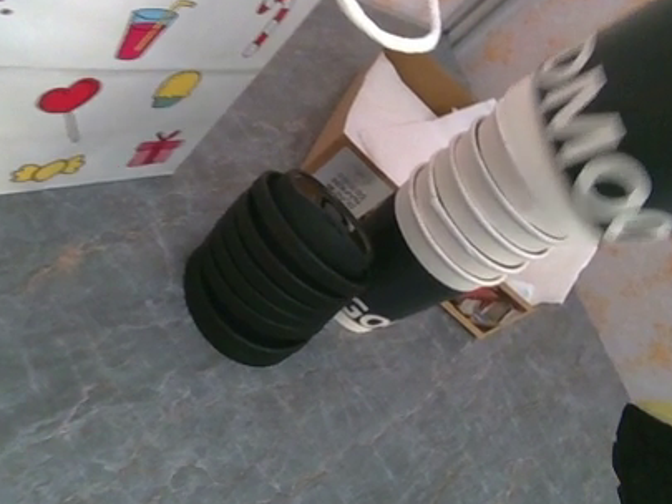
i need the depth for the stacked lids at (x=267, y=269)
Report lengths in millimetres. around 344 millimetres
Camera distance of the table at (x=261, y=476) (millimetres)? around 364 millimetres
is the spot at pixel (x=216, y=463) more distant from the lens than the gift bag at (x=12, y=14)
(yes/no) yes
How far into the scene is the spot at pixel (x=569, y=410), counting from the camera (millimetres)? around 604 millimetres
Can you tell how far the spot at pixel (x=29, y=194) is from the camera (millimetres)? around 346 millimetres
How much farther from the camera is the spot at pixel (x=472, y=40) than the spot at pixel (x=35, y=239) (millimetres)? around 557 millimetres
